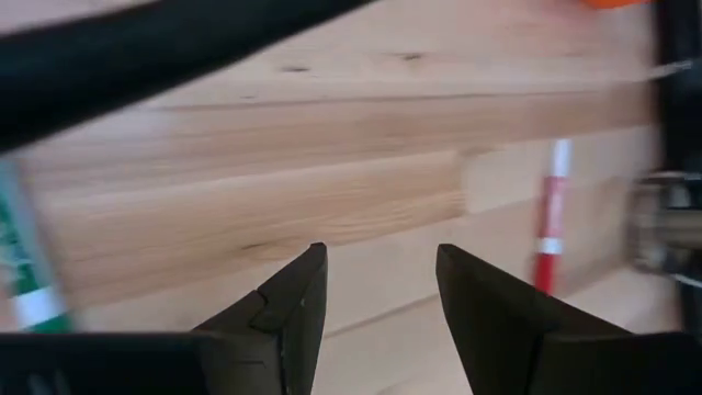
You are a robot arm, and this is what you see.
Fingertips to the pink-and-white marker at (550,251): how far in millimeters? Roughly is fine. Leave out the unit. 208
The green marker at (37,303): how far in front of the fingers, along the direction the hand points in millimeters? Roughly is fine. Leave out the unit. 8
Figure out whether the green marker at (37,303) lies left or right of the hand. left
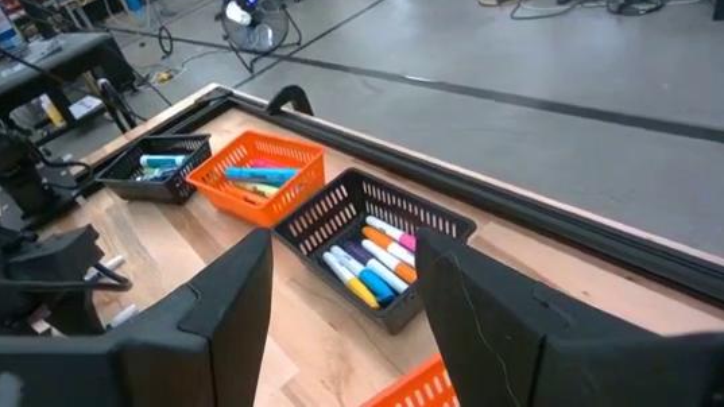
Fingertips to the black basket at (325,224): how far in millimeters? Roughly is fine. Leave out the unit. 340
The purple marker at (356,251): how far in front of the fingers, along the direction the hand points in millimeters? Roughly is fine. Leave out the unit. 268
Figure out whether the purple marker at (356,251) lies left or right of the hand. right
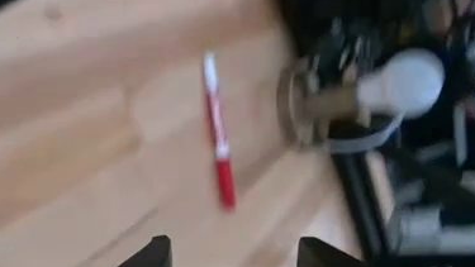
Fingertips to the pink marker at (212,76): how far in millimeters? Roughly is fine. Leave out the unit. 281
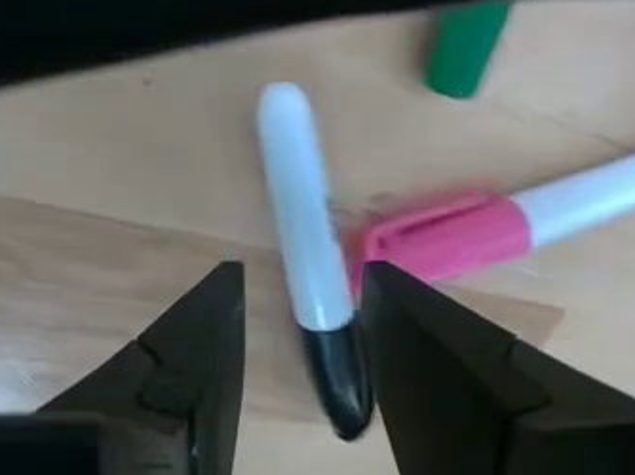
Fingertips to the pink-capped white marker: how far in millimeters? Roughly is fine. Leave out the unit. 43
